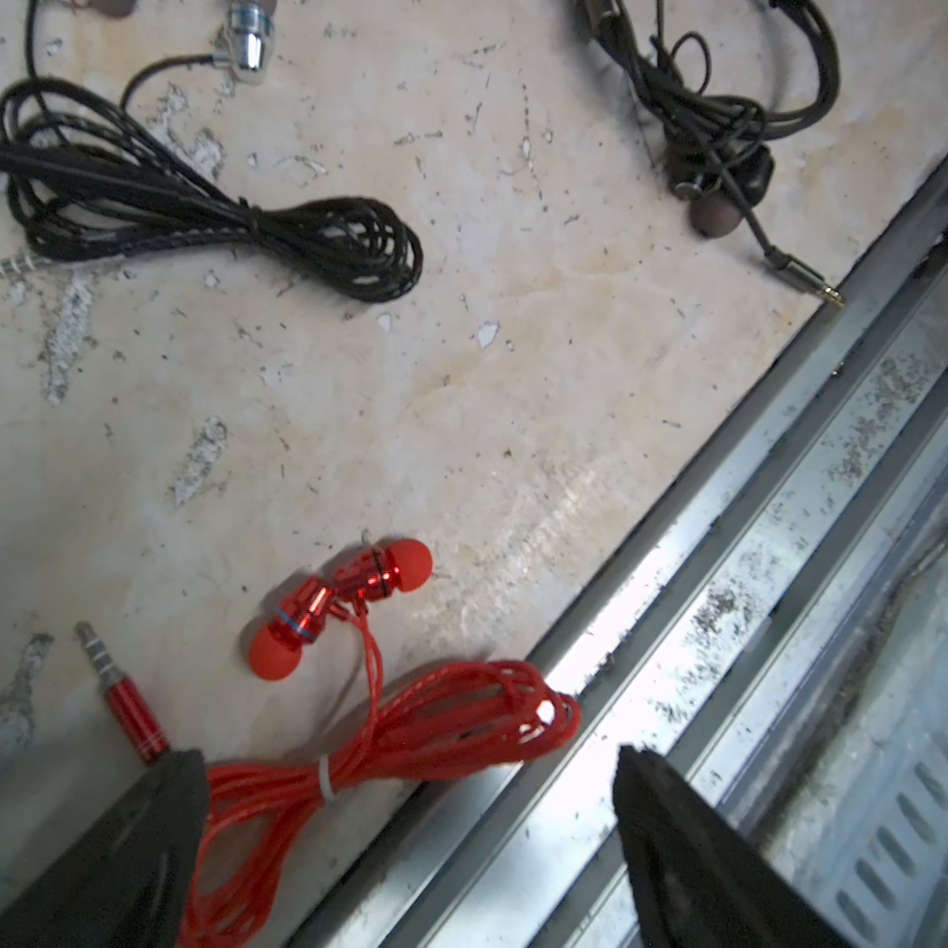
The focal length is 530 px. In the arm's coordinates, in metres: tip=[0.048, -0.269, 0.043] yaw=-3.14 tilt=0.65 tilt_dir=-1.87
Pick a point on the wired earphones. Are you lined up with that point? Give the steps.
Wired earphones: at (457, 720)
Where the gripper would land if lowered straight down: (394, 728)
Offset right in the image ≈ 0.015 m
Offset up in the image ≈ 0.001 m
Image right, in the arm's axes = (cos(yaw), sin(yaw)) = (cos(-3.14), sin(-3.14)) = (-1.000, -0.002)
Image up, in the arm's axes = (-sin(yaw), cos(yaw)) = (0.002, -1.000)
Move = offset right × image right + offset up × image up = 0.015 × (-1.000, -0.002) + 0.001 × (0.002, -1.000) = (-0.015, -0.001) m
Goal = tip + move = (0.048, -0.269) + (-0.015, -0.001) = (0.033, -0.270) m
Length of the move = √((-0.015)² + (-0.001)²) = 0.015 m
Lined up (within 0.02 m)? 0.015 < 0.02, so yes
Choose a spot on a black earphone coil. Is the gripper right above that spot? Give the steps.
Black earphone coil: at (196, 212)
Where the gripper would land if lowered straight down: (394, 728)
Offset right in the image ≈ -0.047 m
Offset up in the image ≈ 0.108 m
Image right, in the arm's axes = (cos(yaw), sin(yaw)) = (cos(-3.14), sin(-3.14)) = (-1.000, -0.002)
Image up, in the arm's axes = (-sin(yaw), cos(yaw)) = (0.002, -1.000)
Move = offset right × image right + offset up × image up = -0.047 × (-1.000, -0.002) + 0.108 × (0.002, -1.000) = (0.047, -0.108) m
Goal = tip + move = (0.048, -0.269) + (0.047, -0.108) = (0.095, -0.377) m
Length of the move = √(0.047² + (-0.108)²) = 0.118 m
Lined up (within 0.02 m)? 0.118 ≥ 0.02, so no
